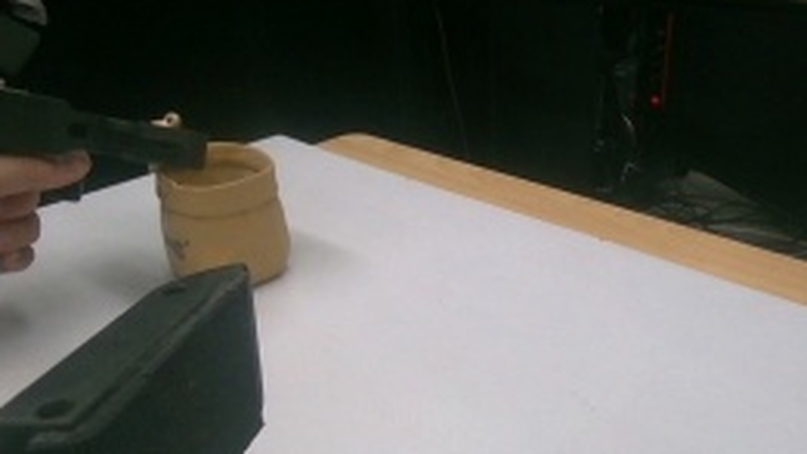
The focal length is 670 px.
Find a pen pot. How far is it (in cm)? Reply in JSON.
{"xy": [221, 211], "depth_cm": 40.4}
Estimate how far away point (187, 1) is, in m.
1.21
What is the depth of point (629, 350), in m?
0.38
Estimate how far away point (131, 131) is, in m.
0.38
